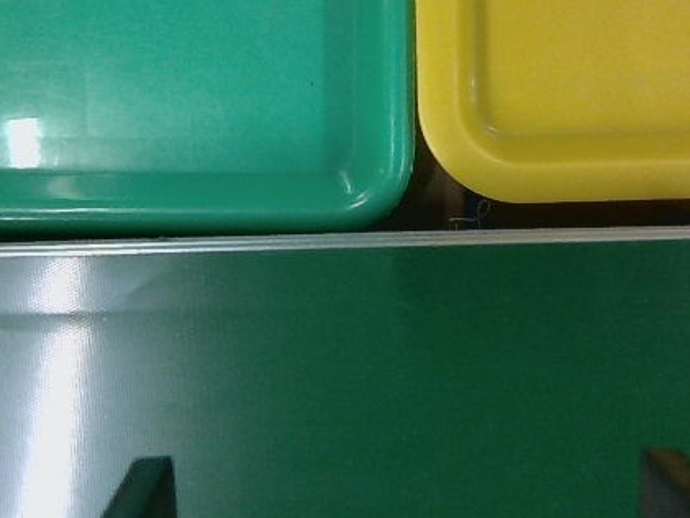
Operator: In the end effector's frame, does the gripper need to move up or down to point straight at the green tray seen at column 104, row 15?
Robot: up
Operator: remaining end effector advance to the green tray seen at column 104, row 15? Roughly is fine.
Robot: 15 centimetres
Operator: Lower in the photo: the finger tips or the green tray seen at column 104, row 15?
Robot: the finger tips
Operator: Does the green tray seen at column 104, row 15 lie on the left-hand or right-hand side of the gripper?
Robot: left
